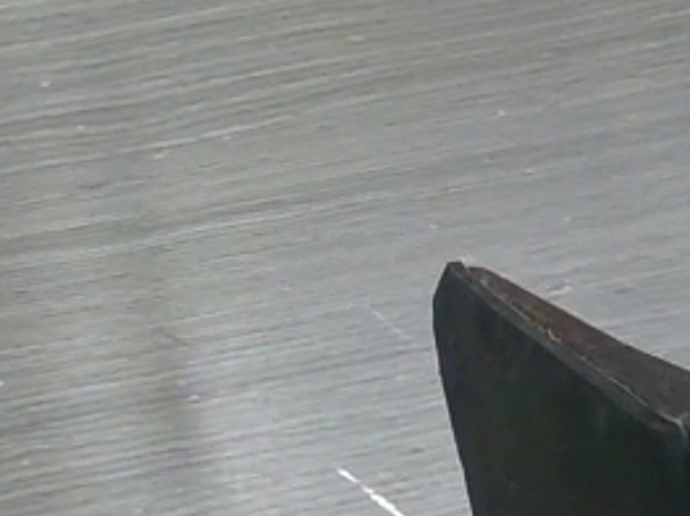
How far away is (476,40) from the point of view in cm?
43.2

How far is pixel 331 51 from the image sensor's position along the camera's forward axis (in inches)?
16.43

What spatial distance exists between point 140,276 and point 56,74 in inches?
3.42

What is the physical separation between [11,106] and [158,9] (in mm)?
72

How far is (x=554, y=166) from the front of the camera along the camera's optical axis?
0.43m

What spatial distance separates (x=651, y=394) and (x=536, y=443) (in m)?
0.02

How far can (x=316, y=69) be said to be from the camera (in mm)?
415

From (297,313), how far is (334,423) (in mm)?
43

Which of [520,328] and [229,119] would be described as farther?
[229,119]

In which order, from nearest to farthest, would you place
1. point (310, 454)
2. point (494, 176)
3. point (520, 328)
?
point (520, 328) < point (310, 454) < point (494, 176)

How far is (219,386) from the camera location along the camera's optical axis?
0.39m

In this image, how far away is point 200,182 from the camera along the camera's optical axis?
15.62 inches

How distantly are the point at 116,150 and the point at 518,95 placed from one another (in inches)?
6.46

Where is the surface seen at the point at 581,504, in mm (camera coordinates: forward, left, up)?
(110, -23, -24)

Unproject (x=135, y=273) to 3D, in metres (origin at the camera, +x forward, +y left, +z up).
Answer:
(0.385, 0.080, -0.006)

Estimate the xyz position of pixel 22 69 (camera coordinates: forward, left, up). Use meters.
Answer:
(0.387, 0.127, 0.074)

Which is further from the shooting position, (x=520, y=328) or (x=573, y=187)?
(x=573, y=187)

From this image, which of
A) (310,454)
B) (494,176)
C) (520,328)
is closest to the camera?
(520,328)

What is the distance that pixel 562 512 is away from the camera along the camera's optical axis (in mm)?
114

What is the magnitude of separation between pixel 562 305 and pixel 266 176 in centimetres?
12.5

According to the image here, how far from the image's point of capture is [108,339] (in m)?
0.38

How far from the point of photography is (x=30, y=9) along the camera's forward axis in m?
0.39
